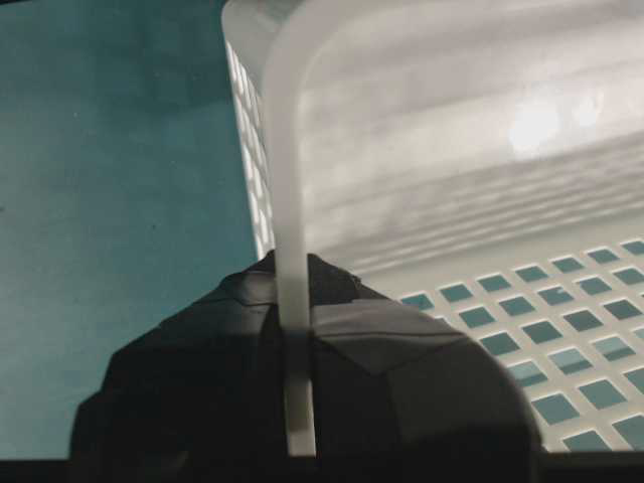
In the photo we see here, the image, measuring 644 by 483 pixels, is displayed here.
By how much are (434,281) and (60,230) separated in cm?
13.6

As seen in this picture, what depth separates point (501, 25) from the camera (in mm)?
220

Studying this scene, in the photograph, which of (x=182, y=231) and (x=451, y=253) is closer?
(x=182, y=231)

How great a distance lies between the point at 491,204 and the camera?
0.25 metres

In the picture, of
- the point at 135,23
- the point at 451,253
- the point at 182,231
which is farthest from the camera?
the point at 451,253

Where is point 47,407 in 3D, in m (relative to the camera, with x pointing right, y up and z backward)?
(-0.098, -0.063, -0.237)

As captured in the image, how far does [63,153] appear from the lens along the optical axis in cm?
20.2

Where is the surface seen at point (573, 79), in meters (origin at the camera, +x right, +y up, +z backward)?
(0.098, 0.059, -0.239)

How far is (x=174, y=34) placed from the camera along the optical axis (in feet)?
0.65

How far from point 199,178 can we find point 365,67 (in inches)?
2.64

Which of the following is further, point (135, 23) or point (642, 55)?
point (642, 55)

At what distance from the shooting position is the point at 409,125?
0.747 feet

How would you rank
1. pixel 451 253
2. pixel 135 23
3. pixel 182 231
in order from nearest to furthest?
pixel 135 23 < pixel 182 231 < pixel 451 253

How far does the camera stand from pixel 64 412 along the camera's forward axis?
24.0 cm

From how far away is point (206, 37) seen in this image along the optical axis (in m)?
0.20

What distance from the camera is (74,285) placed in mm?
221

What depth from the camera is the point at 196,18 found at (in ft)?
0.65

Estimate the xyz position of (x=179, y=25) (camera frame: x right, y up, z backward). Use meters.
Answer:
(-0.040, 0.065, -0.197)

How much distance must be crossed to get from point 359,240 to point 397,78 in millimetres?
62

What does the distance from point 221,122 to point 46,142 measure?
0.06 m

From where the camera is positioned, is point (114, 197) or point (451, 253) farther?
point (451, 253)

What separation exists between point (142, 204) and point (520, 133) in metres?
0.14

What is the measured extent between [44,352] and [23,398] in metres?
0.02
